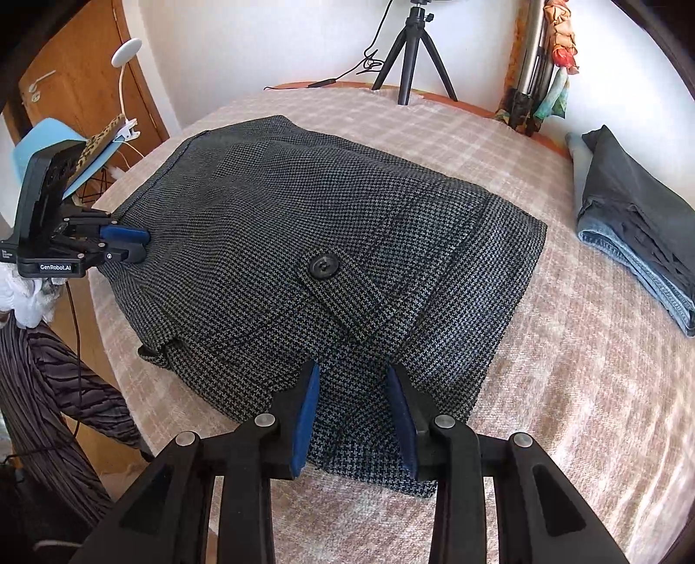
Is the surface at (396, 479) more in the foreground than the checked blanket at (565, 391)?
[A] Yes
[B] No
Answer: A
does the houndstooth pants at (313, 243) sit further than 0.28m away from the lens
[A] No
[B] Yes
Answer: A
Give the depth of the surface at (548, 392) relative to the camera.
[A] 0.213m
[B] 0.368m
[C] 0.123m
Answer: C
